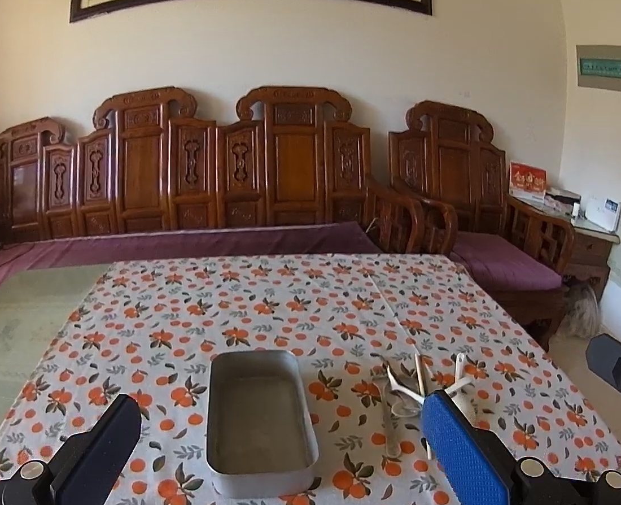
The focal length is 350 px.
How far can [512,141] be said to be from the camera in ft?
5.593

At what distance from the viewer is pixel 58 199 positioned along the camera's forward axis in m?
1.392

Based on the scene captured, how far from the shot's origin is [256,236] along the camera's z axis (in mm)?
1407

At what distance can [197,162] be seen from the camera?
1.483 meters

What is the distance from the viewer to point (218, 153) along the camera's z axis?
58.66 inches

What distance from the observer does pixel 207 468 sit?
341 mm

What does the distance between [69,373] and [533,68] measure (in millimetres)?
2493

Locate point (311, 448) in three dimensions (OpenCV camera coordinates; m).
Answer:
(0.004, 0.228, 0.362)

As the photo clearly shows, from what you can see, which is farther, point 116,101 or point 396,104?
point 396,104

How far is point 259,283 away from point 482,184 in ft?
4.703

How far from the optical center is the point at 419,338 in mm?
622

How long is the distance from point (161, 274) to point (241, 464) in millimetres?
589

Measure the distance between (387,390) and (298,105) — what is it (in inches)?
53.23

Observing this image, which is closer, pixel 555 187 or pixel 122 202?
pixel 122 202

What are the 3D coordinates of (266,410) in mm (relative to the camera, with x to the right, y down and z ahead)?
(-58, 216, 439)

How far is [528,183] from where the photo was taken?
5.550 feet

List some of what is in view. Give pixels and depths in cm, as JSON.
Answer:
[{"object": "table", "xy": [0, 343], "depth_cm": 49.1}, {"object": "empty grey metal tray", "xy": [261, 419], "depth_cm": 42.1}]
